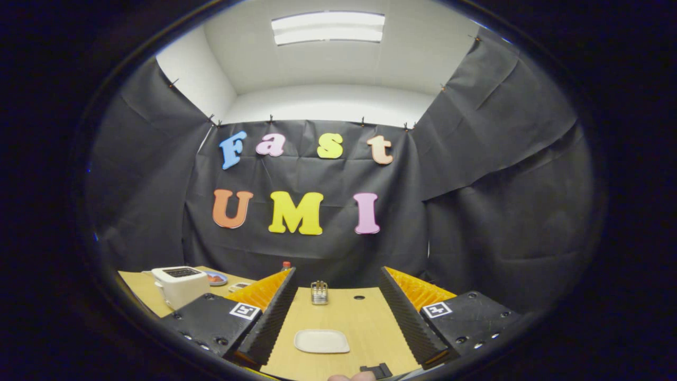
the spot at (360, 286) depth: 0.971 m.
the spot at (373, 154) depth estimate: 1.246 m.
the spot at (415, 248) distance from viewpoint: 1.007 m.
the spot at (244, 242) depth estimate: 0.949 m.
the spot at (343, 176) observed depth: 1.200 m.
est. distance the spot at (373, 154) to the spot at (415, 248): 0.836 m.
